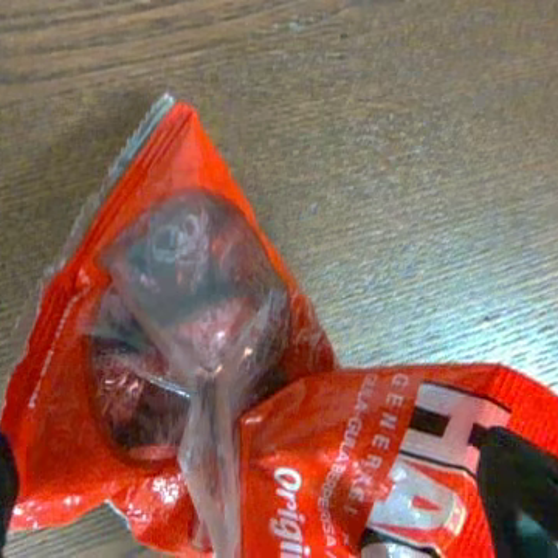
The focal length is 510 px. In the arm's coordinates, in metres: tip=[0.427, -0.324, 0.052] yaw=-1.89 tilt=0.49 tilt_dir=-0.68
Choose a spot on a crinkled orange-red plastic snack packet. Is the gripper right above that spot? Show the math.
Crinkled orange-red plastic snack packet: at (172, 357)
Where the gripper would land: (240, 450)
Error right in the picture ≈ -0.013 m
Error up in the picture ≈ 0.018 m
Picture right, in the arm's axes = (cos(yaw), sin(yaw)) = (cos(-1.89), sin(-1.89)) = (-0.314, -0.949)
Picture up, in the arm's axes = (-sin(yaw), cos(yaw)) = (0.949, -0.314)
Move = error right × picture right + error up × picture up = -0.013 × (-0.314, -0.949) + 0.018 × (0.949, -0.314) = (0.021, 0.007) m
Target = tip + move = (0.427, -0.324) + (0.021, 0.007) = (0.448, -0.317) m
Distance to move = √(0.021² + 0.007²) = 0.022 m
Lined up (within 0.02 m)? 0.022 ≥ 0.02, so no
